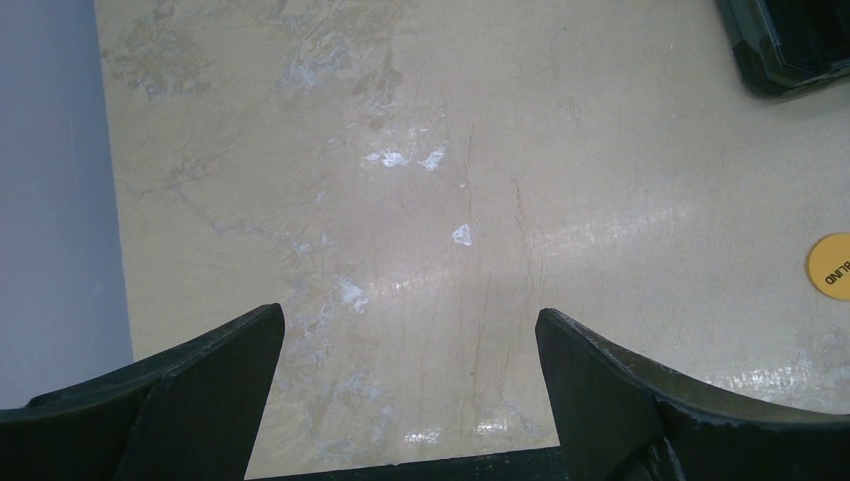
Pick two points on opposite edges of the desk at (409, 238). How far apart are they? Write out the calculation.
Physical span ≈ 60.6 cm
Endpoints: (122, 238), (818, 238)
Span in pixels = 818 − 122 = 696 px
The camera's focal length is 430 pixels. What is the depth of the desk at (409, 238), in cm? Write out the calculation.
Distance from the camera = focal length × physical span ÷ span in pixels = 430 × 60.6 ÷ 696 = 37.4 cm
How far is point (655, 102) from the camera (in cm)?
34.4
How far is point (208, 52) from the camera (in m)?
0.42
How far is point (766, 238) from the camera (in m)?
0.32
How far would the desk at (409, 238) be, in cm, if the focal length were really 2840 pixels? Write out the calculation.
Distance from the camera = focal length × physical span ÷ span in pixels = 2840 × 60.6 ÷ 696 = 247.3 cm
